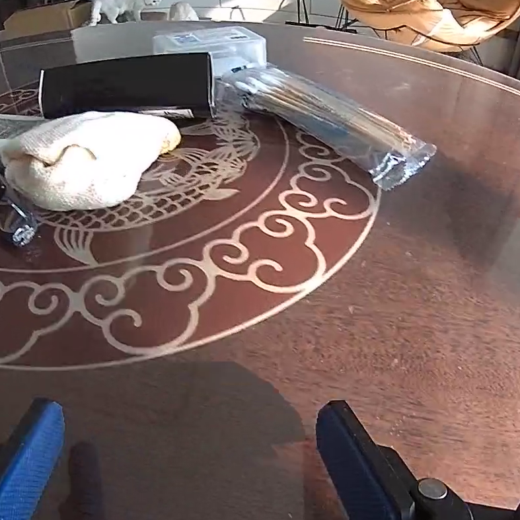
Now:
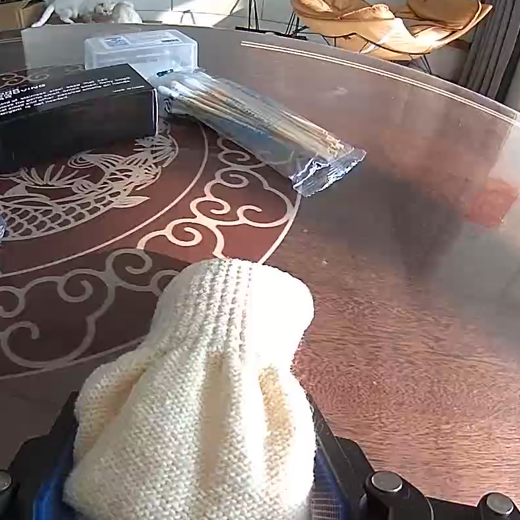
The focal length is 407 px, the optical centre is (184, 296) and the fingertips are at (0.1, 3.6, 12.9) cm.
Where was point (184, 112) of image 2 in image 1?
[262, 108]
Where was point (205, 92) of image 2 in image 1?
[281, 88]
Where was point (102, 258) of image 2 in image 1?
[198, 248]
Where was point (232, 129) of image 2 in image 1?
[311, 124]
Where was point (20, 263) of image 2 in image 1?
[115, 253]
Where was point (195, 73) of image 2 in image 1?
[267, 69]
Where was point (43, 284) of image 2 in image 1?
[142, 273]
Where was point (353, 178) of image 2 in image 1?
[425, 172]
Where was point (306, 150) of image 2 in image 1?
[383, 145]
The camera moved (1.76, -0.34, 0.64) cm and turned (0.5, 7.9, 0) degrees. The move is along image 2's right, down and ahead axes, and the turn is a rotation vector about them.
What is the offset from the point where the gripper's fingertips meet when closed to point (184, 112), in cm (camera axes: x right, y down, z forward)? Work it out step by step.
In image 1: (262, 108)
Lens distortion: too large to triangulate
Depth by eye ≈ 25.2 cm
Right of the camera ≈ 0.0 cm
Down from the camera ≈ -12.3 cm
Offset = (right, down, depth) − fingertips = (0.0, -12.3, 25.2) − (0.1, 3.6, 12.9) = (-0.1, -15.9, 12.3) cm
Would the fingertips close on that exact spot? no
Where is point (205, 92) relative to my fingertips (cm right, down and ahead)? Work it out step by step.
In image 1: (281, 88)
Lens distortion: too large to triangulate
Depth by eye ≈ 24.8 cm
Right of the camera ≈ 1.4 cm
Down from the camera ≈ -13.7 cm
Offset = (right, down, depth) − fingertips = (1.4, -13.7, 24.8) − (0.1, 3.6, 12.9) = (1.3, -17.3, 11.9) cm
Would the fingertips close on that exact spot? no
